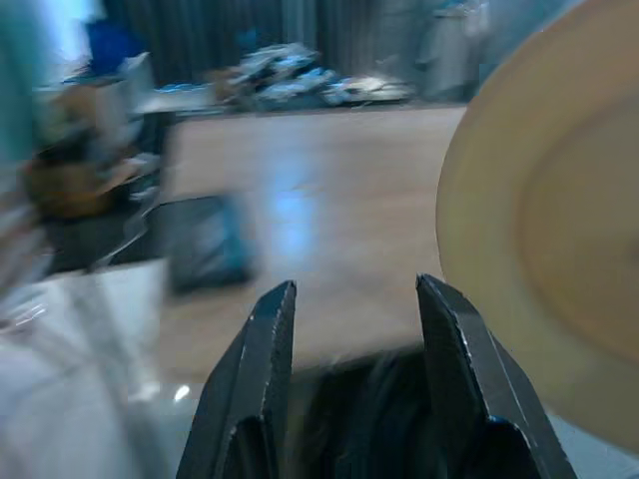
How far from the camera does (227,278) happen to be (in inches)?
12.36

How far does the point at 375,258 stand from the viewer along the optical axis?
34.9 centimetres

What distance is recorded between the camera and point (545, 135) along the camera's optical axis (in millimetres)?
188

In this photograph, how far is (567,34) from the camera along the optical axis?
171 mm

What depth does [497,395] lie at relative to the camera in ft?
0.229

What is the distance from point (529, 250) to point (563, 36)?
0.096m

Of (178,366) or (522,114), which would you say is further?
(178,366)

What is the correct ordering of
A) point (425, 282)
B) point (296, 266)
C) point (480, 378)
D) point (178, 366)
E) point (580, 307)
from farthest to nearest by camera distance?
point (296, 266), point (178, 366), point (580, 307), point (425, 282), point (480, 378)

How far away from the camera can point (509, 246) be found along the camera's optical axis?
7.96 inches

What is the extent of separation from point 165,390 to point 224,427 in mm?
192

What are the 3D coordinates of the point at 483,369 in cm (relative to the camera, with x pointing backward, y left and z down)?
(-7.4, -3.0, 2.4)

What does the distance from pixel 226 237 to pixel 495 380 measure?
320 mm

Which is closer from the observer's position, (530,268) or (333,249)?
(530,268)

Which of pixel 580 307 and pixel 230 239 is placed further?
pixel 230 239

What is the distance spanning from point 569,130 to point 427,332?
0.138 metres

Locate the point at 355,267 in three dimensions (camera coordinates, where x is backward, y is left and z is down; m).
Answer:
(-0.338, -0.028, 0.024)

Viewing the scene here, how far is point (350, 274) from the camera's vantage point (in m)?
0.328

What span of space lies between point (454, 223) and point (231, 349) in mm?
164

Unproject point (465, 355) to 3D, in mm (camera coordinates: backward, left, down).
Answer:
(-78, -27, 22)

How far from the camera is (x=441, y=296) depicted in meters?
0.094

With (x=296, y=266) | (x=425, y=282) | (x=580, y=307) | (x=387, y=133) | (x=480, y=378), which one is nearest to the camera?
(x=480, y=378)

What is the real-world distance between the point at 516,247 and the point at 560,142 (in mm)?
53

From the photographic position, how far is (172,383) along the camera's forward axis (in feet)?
0.782
